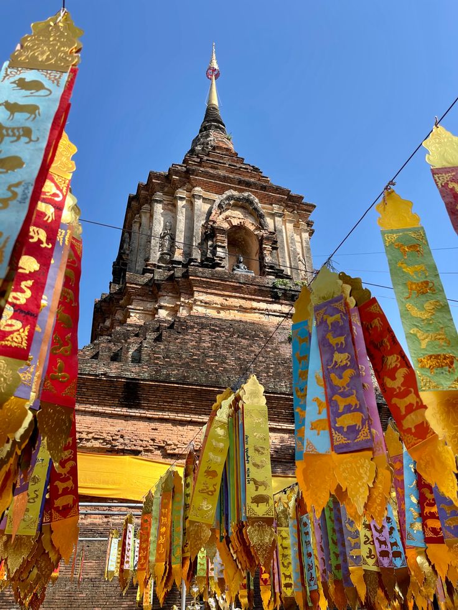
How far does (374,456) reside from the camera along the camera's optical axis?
3955mm

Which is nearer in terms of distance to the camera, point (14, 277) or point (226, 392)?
point (14, 277)

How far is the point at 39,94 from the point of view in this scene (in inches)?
142

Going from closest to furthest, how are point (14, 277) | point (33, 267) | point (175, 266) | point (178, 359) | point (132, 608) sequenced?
point (14, 277), point (33, 267), point (132, 608), point (178, 359), point (175, 266)

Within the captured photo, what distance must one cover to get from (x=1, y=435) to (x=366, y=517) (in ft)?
10.3

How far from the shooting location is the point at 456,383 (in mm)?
3613

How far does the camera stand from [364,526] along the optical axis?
5520 mm

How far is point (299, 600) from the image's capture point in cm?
623

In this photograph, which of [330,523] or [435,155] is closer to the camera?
[435,155]

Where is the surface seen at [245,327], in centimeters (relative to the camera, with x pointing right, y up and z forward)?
(52, -70, 1435)

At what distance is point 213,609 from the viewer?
7.68 m

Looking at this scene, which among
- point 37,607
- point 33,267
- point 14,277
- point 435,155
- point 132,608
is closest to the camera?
point 14,277

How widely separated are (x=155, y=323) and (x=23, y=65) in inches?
395

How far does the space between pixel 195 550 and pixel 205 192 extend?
53.7 ft

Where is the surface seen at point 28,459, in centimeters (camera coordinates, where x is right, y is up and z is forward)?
(-145, -112, 330)

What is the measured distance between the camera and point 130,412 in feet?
33.3

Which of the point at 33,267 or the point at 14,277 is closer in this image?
the point at 14,277

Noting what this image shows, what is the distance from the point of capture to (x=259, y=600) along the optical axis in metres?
7.95

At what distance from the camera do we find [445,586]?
534 cm

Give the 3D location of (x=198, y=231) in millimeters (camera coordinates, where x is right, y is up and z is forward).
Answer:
(-1252, 3009, 18547)

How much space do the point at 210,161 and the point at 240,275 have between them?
729 centimetres

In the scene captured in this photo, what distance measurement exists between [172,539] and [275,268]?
42.3 feet

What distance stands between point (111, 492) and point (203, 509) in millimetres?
3548
